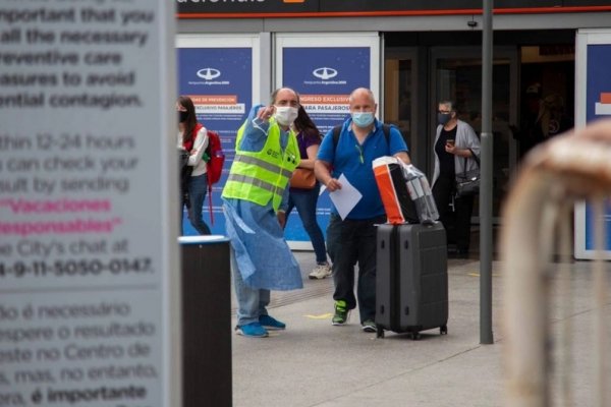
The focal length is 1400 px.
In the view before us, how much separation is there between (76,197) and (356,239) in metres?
7.33

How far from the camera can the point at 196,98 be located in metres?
16.5

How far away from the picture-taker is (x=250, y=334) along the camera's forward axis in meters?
10.1

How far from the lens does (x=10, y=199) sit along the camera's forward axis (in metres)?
3.01

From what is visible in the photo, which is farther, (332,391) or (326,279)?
(326,279)

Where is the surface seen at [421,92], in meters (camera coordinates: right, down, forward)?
(1.50, -1.44, 18.08)

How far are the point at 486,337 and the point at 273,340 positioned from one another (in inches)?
59.9

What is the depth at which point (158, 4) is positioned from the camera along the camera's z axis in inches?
121

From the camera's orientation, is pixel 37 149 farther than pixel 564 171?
Yes

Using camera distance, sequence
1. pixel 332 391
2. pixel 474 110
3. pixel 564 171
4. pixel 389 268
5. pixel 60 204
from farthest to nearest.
pixel 474 110, pixel 389 268, pixel 332 391, pixel 60 204, pixel 564 171

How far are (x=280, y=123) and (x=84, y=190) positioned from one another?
717cm

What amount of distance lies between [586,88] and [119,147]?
12537 millimetres

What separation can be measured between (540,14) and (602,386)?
13.8m

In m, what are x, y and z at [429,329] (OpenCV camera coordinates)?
(0.88, 0.90, 9.97)

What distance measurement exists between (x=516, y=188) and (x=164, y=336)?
1490mm

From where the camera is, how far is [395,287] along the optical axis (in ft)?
32.3

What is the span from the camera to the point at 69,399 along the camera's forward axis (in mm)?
3053

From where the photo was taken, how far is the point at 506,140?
19094 millimetres

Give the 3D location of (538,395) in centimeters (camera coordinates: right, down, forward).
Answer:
(29, 24, 175)

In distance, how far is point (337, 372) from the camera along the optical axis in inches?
338

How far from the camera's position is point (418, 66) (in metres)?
18.0

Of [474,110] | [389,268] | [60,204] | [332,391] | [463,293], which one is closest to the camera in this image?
[60,204]
